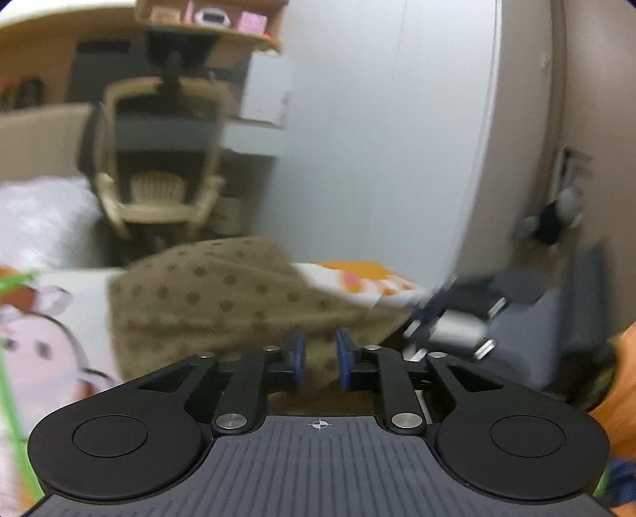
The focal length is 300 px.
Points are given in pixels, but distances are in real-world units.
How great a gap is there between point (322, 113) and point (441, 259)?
81.4 cm

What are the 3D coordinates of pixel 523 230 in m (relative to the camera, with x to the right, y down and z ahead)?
(0.741, -0.116, 0.895)

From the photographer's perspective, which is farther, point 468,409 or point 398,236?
point 398,236

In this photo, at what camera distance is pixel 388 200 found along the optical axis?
94.1 cm

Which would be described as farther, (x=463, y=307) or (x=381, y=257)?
(x=381, y=257)

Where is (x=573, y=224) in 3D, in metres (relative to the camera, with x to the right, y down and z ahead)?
(0.907, -0.139, 0.766)

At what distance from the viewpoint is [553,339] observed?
14.7 centimetres

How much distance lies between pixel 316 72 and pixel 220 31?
761mm

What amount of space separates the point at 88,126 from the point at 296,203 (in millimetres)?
1006

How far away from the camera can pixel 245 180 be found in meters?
1.89

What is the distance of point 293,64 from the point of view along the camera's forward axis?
1.34 m

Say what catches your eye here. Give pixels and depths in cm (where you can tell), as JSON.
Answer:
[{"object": "white wardrobe door", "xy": [381, 131], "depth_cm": 92.4}, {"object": "orange patterned cloth", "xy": [357, 280], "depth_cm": 47.0}, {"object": "beige office chair", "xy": [159, 166], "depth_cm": 91.4}, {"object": "cartoon-print sheet", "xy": [44, 338]}]

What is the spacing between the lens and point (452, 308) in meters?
0.21

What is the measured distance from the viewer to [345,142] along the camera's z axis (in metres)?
1.08

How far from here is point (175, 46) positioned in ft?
2.16

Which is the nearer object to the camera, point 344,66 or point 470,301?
point 470,301

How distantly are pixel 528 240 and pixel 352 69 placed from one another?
37.08 inches

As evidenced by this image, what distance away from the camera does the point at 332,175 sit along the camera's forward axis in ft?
3.84
